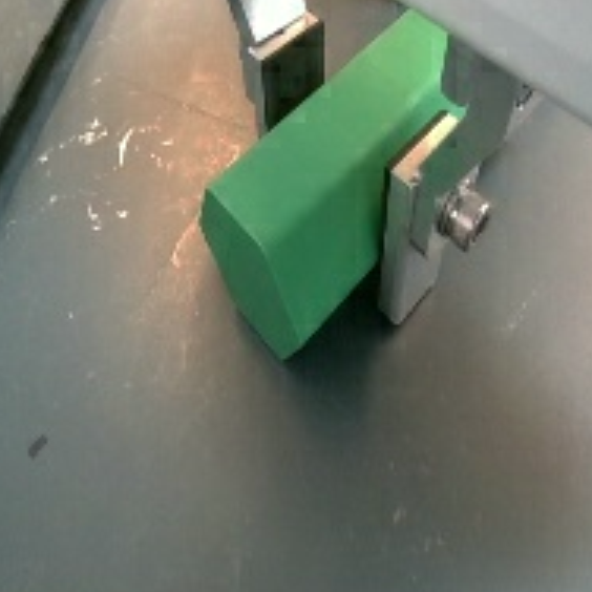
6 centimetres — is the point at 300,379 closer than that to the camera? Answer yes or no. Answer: no
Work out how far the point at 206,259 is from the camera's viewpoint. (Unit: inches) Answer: ~6 inches
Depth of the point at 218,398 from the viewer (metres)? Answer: ~0.13 metres
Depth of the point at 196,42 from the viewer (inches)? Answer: ~8 inches
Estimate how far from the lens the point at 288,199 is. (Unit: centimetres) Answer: ~12 centimetres
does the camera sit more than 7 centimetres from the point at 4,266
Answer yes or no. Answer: yes
